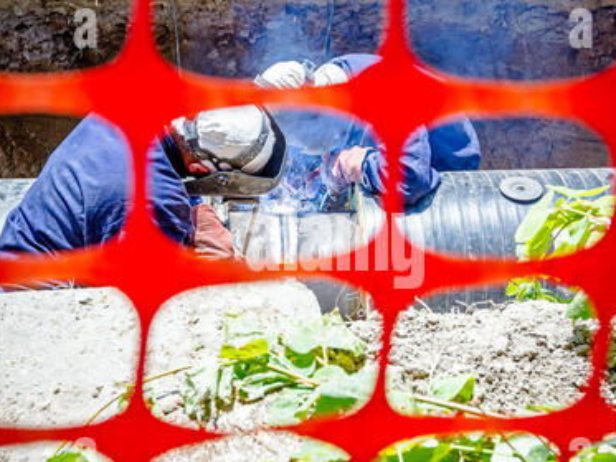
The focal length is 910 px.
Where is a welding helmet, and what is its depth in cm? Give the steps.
Location: (235, 150)
Opposite edges: (174, 127), (283, 167)
Span in the image = √((283 − 174)² + (167 − 127)²) = 116 px
Physical span ≈ 29.9 cm
Depth = focal length × physical span ÷ span in the image = 910 × 29.9 ÷ 116 = 234.6 cm
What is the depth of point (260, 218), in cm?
267.8
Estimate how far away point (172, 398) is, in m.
1.451
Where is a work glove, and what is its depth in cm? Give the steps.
Location: (212, 235)
Opposite edges: (195, 207), (225, 258)
Span in the image = √((225 − 195)² + (258 − 207)²) = 59 px
Physical span ≈ 16.3 cm
Depth = focal length × physical span ÷ span in the image = 910 × 16.3 ÷ 59 = 251.4 cm
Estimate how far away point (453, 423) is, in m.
1.325
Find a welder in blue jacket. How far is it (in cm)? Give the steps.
Location: (104, 182)
Opposite edges: (5, 221), (283, 142)
Span in the image = √((283 − 5)² + (221 − 142)²) = 289 px
Physical span ≈ 75.7 cm
Depth = focal length × physical span ÷ span in the image = 910 × 75.7 ÷ 289 = 238.4 cm
